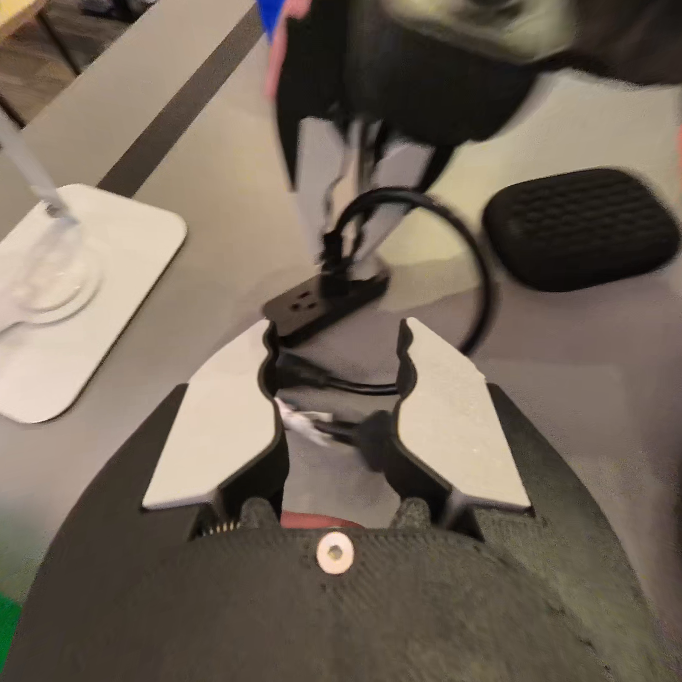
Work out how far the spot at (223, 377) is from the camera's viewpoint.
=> ~3.6 in
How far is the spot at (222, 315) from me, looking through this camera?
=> ~10.9 in
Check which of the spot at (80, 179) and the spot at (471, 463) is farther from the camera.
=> The spot at (80, 179)
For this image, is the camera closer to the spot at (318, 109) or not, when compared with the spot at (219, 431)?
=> No
